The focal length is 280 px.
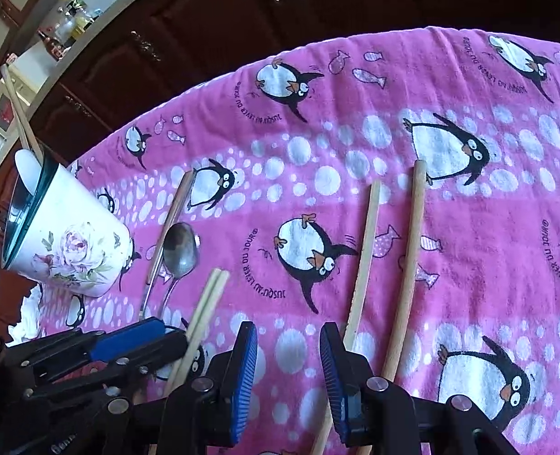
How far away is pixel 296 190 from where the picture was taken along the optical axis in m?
0.20

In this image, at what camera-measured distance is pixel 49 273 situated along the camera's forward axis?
19.0 cm

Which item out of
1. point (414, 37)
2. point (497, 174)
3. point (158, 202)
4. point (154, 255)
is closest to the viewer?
point (497, 174)

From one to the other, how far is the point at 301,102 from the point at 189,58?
73.2cm

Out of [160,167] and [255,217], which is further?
[160,167]

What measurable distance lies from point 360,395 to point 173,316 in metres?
0.16

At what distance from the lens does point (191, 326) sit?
176 mm

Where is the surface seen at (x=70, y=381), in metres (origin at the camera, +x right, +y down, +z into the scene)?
(-0.107, 0.073, 0.096)

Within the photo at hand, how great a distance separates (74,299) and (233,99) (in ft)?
0.95

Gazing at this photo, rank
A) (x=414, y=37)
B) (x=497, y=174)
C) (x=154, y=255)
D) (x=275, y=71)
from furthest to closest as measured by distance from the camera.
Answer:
(x=154, y=255), (x=275, y=71), (x=414, y=37), (x=497, y=174)

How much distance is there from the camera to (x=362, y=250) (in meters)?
0.15

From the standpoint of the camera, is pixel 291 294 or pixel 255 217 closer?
pixel 291 294

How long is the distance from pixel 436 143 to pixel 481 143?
32mm

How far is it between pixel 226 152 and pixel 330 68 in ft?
0.38

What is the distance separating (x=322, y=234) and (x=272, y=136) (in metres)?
0.10

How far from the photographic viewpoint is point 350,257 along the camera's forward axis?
0.15 metres

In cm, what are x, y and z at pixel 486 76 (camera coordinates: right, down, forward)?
(14.2, -11.2, 13.6)

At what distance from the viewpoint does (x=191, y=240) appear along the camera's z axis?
8.09 inches

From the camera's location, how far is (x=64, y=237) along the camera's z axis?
19.2 centimetres

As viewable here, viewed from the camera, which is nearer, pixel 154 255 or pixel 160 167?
pixel 154 255

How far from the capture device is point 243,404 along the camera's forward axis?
0.07m

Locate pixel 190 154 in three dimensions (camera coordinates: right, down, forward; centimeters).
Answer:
(-8.8, -7.4, 26.2)

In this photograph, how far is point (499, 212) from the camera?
126 millimetres
